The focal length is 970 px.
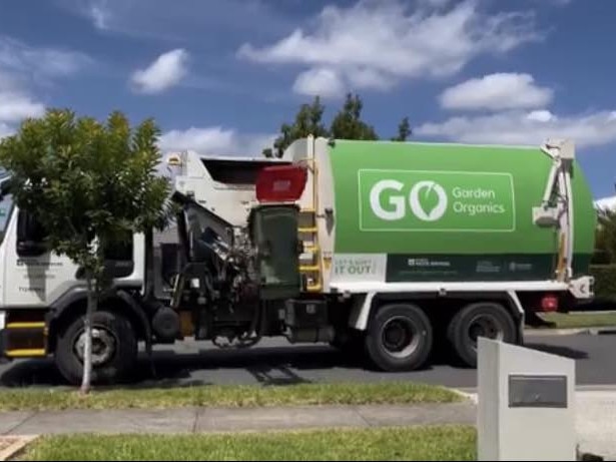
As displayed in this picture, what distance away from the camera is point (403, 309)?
47.9 ft

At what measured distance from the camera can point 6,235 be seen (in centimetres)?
1284

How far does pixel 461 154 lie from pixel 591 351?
4.92 meters

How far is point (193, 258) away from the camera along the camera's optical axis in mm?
13977

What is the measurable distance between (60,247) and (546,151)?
781 cm

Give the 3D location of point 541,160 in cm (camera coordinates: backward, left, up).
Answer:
(-1523, -365, 110)

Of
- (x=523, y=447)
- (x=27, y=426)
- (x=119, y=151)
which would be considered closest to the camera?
(x=523, y=447)

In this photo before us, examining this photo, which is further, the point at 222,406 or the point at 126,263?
the point at 126,263

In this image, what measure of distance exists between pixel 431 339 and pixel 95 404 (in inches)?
225

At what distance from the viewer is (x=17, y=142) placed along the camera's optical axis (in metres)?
11.2

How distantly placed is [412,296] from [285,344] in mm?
4899

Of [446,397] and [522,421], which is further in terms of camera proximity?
[446,397]

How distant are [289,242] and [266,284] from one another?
670 millimetres

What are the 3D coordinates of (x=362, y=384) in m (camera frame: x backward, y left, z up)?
(-11.80, -0.66, -1.86)

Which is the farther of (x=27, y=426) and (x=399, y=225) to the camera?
(x=399, y=225)

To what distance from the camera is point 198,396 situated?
11070 millimetres

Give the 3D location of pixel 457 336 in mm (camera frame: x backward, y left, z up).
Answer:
(-14758, -2263, -1595)

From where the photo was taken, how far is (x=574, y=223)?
49.7ft

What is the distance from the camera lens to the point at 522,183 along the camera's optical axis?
14984mm

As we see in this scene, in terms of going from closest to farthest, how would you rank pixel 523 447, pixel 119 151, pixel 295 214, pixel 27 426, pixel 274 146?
pixel 523 447 < pixel 27 426 < pixel 119 151 < pixel 295 214 < pixel 274 146

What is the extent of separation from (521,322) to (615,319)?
970 centimetres

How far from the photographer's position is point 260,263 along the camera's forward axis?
1359cm

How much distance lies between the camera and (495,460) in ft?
22.5
